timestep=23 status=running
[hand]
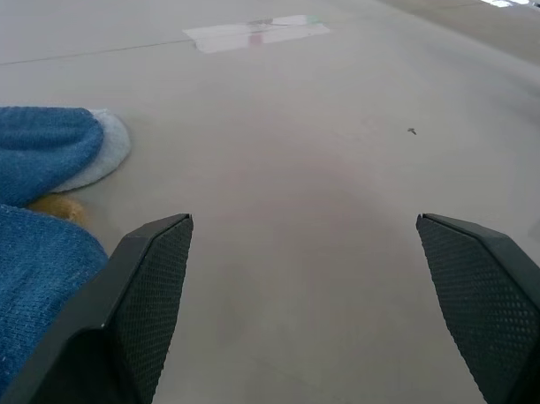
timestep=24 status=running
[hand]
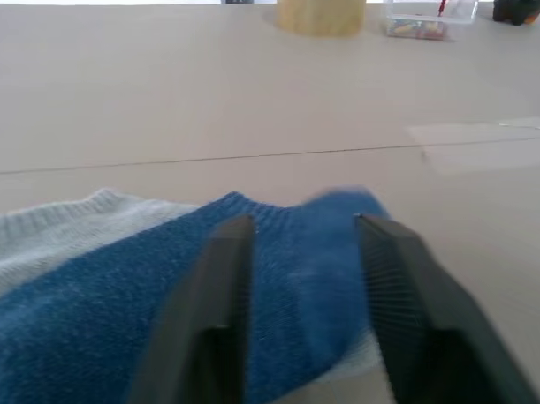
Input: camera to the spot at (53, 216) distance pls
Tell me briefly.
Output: Its depth is about 0.154 metres.
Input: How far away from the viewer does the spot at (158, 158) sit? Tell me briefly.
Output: Roughly 0.252 metres from the viewpoint.
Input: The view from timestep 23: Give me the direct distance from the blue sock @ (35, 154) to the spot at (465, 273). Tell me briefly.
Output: Close to 0.215 metres.
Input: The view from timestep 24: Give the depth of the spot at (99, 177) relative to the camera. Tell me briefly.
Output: The spot at (99, 177) sits about 0.236 metres away.
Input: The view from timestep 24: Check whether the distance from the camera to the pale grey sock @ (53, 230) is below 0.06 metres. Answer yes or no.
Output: No.
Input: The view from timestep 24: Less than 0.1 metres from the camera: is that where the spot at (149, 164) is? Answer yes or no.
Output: No.
